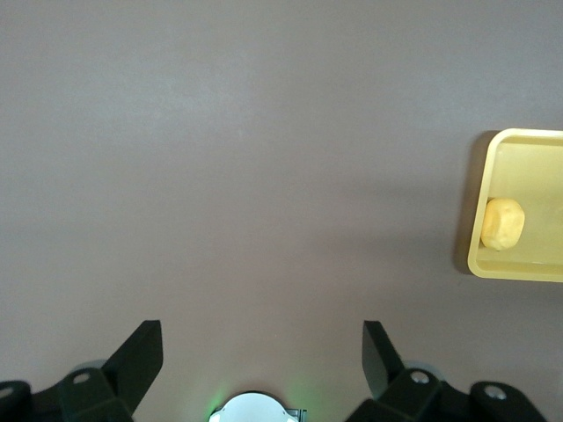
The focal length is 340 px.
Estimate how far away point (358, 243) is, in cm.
62.3
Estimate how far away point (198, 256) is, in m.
0.640
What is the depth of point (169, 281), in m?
0.654
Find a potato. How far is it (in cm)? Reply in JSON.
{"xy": [502, 223], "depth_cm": 56.5}
